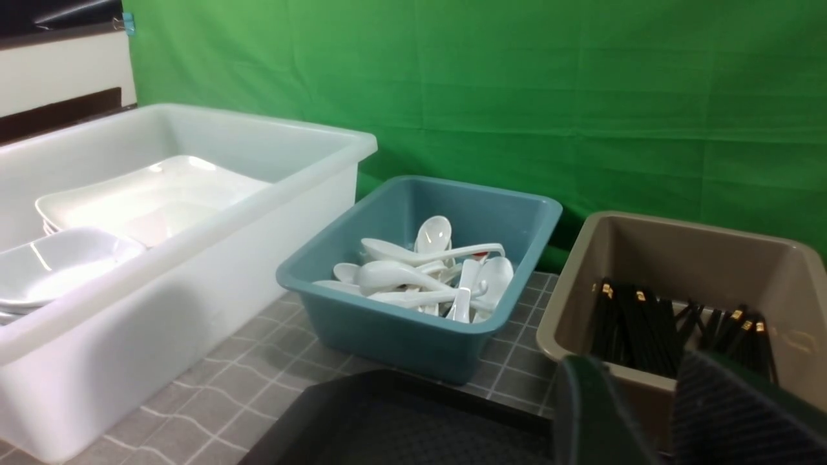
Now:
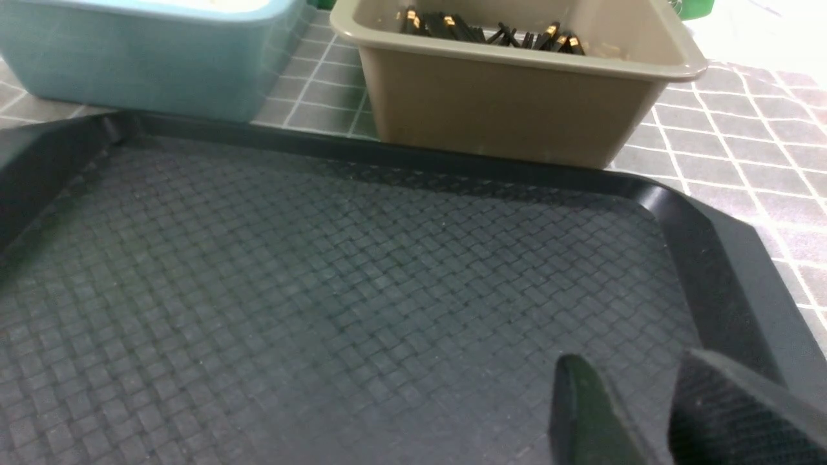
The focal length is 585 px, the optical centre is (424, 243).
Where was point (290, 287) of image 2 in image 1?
out of view
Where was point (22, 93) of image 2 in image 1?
[315, 339]
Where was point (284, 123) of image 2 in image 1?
[491, 387]
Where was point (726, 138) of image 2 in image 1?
out of view
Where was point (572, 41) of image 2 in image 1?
[758, 326]
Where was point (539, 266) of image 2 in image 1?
out of view
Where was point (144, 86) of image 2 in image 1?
[397, 352]
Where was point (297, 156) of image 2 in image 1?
[499, 425]
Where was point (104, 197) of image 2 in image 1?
[362, 445]
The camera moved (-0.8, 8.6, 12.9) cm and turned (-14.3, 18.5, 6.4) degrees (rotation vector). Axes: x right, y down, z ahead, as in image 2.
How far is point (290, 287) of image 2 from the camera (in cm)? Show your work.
Match in image 1: out of view, so can't triangulate
Depth by eye ~ 29.8 cm
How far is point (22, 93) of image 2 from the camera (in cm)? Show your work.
Match in image 1: (315, 339)
Lens distortion: small
Corrected for the turn = (315, 339) rotated by (14.3, -18.5, -6.4) degrees = (106, 218)
Shift in y = 218 - 93 = 125 px
Pixels from centre = 218 - 243 = -25 px
Depth = (focal length * move down - pixels from centre * move ahead) / shift = (585 * 8.6 - (-25) * 12.9) / 125 = (5031 - (-322.5)) / 125 = 5353.5 / 125 = 42.8 cm
